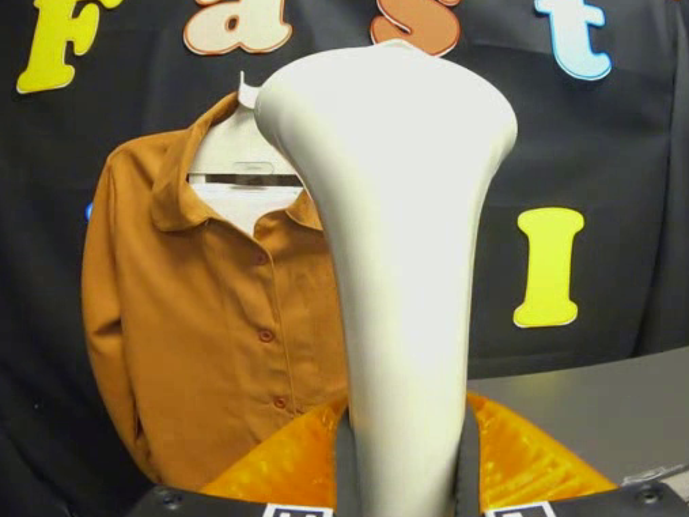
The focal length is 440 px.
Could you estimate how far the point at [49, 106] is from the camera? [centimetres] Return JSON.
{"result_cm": 77.2}
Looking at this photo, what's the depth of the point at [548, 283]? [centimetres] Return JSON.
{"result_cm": 92.8}
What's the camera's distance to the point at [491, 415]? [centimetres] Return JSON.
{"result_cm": 12.1}
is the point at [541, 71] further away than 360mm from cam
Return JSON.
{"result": true}
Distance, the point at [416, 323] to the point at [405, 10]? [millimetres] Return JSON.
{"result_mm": 922}
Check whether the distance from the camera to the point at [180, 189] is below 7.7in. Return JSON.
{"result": false}
